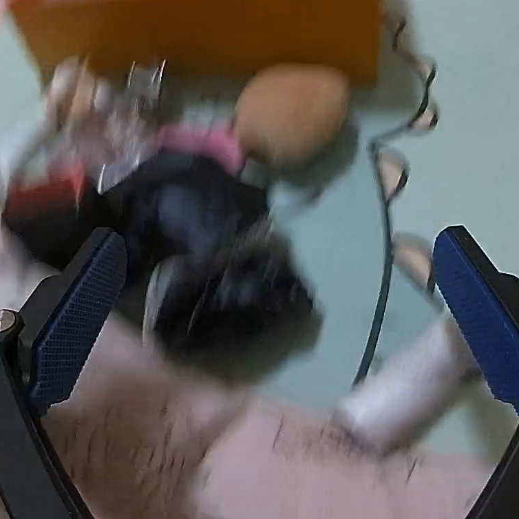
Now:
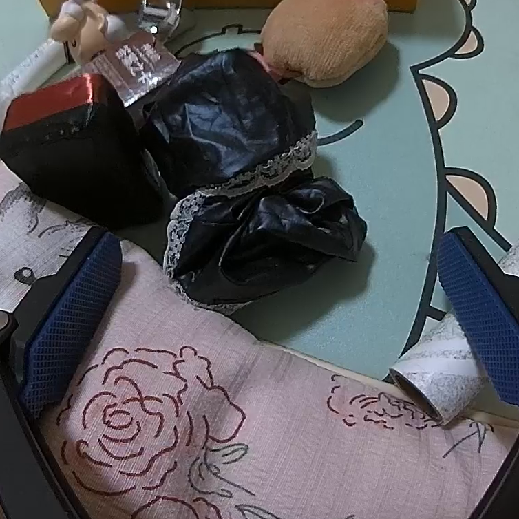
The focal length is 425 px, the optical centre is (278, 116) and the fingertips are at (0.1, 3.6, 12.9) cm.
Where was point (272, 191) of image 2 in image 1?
[233, 266]
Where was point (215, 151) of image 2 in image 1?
[184, 233]
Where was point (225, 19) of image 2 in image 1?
[203, 87]
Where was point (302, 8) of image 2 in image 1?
[267, 97]
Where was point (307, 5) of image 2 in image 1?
[271, 94]
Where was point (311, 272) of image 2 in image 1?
[267, 330]
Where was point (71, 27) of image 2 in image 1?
[63, 96]
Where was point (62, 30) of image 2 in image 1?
[55, 101]
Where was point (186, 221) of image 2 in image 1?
[163, 289]
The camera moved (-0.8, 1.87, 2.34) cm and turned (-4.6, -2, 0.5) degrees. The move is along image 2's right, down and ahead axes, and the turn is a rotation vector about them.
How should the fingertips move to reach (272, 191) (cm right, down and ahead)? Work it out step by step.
Match in image 1: (233, 266)
Lens distortion: too large to triangulate
Depth by eye ≈ 11.8 cm
Right of the camera = (x - centre x) * depth / focal length = (272 - 278) * 11.8 / 425 = -0.2 cm
Down from the camera = (y - centre y) * depth / focal length = (191 - 116) * 11.8 / 425 = 2.1 cm
Offset = (right, down, depth) - fingertips = (-0.2, 2.1, 11.8) - (0.1, 3.6, 12.9) = (-0.3, -1.5, -1.1) cm
Between the fingers? maybe
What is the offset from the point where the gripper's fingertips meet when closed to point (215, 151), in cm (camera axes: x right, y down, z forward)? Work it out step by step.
Match in image 1: (184, 233)
Lens distortion: too large to triangulate
Depth by eye ≈ 11.7 cm
Right of the camera = (x - centre x) * depth / focal length = (215 - 278) * 11.7 / 425 = -1.7 cm
Down from the camera = (y - centre y) * depth / focal length = (151 - 116) * 11.7 / 425 = 1.0 cm
Offset = (right, down, depth) - fingertips = (-1.7, 1.0, 11.7) - (0.1, 3.6, 12.9) = (-1.8, -2.6, -1.2) cm
Between the fingers? no
